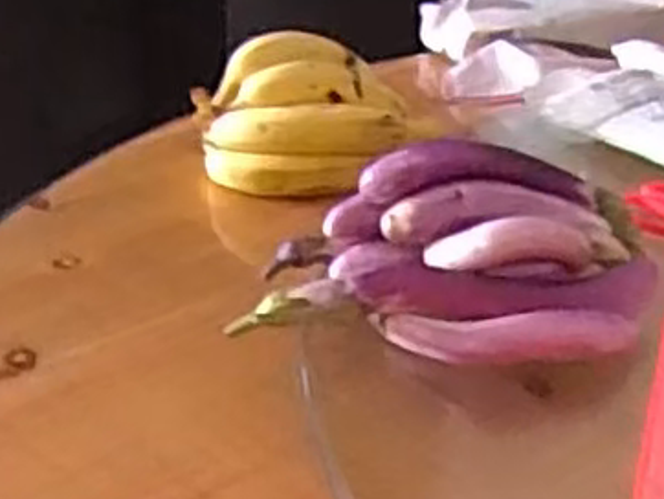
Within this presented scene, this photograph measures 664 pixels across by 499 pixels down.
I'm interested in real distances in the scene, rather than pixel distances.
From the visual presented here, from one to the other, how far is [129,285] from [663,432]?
436 millimetres

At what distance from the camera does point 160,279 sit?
823 mm

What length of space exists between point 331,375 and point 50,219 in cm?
29.4

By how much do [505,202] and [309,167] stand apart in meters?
0.23

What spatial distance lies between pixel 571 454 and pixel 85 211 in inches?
17.14

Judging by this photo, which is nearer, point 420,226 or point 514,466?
point 514,466

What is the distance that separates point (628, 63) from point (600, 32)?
0.13m

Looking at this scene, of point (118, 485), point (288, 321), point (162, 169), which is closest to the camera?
point (118, 485)

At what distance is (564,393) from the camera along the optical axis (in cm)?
72.6

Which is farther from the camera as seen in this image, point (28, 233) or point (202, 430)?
point (28, 233)

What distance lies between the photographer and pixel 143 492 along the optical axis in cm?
63.8

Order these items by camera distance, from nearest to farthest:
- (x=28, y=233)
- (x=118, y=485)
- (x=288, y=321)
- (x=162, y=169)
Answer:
(x=118, y=485), (x=288, y=321), (x=28, y=233), (x=162, y=169)

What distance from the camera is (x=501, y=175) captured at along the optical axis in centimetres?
74.8

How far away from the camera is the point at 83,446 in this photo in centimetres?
66.9

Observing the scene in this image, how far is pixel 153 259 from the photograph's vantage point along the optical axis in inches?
33.47

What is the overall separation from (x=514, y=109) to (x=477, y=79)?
15.8 centimetres

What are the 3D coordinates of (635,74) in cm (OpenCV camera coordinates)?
(26.0, -15.0, 105.3)

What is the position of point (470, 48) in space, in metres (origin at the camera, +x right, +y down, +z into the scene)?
(0.141, -0.205, 1.252)

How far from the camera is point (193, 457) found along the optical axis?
66.0 cm

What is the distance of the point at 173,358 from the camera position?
74.0cm

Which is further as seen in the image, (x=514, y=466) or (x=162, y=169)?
(x=162, y=169)

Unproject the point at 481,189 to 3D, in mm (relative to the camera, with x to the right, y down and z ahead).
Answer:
(90, -36, 744)

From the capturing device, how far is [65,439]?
2.212 ft
